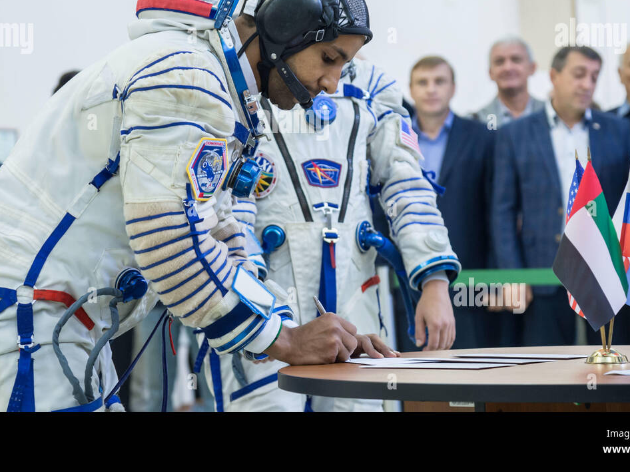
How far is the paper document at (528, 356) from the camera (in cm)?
205.3
